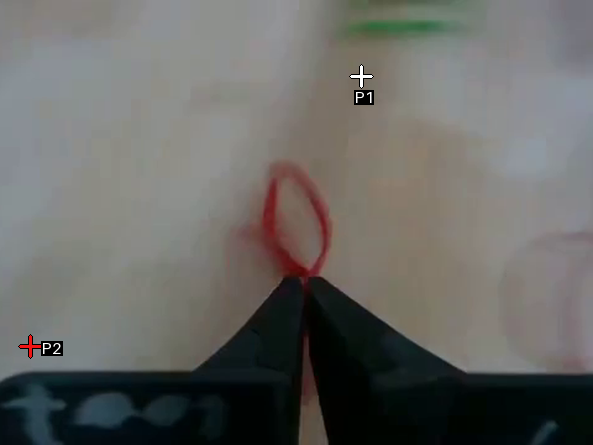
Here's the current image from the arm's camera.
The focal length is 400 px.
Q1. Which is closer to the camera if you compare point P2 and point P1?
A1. Point P2.

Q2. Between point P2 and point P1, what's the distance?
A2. 15.6 cm.

